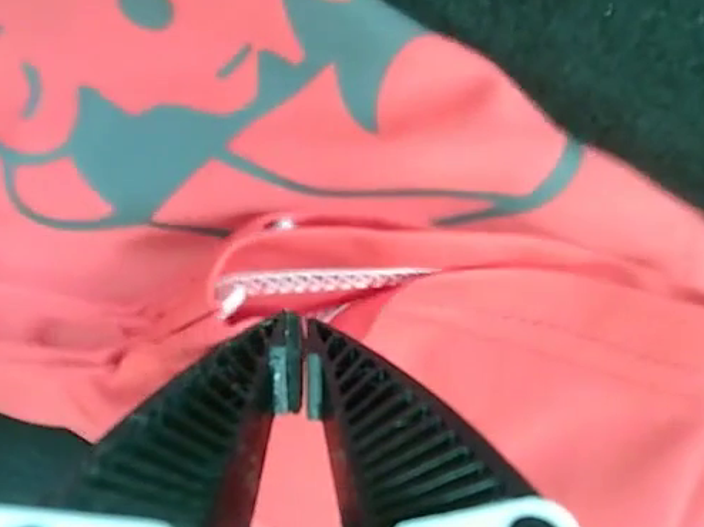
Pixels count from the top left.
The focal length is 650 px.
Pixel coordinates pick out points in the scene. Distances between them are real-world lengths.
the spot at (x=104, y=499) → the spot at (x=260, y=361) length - 3.6 centimetres.
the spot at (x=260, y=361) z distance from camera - 11.3 centimetres.
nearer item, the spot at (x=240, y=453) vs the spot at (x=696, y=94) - The spot at (x=240, y=453).
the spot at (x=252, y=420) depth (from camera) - 10.4 centimetres.
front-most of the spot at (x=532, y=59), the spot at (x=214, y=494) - The spot at (x=214, y=494).
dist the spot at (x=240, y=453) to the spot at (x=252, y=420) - 0.8 centimetres.
